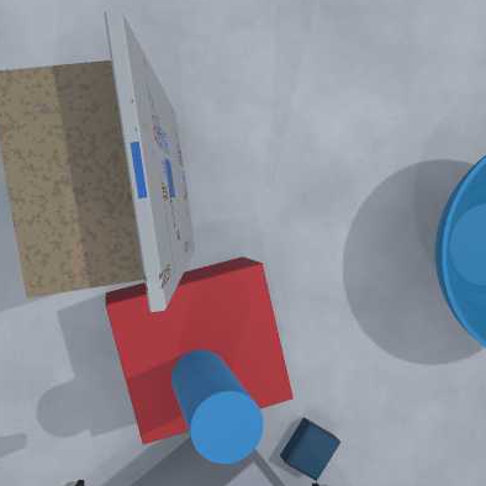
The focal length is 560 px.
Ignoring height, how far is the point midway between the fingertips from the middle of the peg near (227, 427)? 0.7in
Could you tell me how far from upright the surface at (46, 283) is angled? 90°
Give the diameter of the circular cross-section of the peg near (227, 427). 1.0in
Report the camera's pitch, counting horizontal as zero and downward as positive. 76°
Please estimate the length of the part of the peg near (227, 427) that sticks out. 2.3in
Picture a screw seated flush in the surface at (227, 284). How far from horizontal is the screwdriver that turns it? 90°
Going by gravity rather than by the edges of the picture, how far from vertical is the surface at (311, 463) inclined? 90°
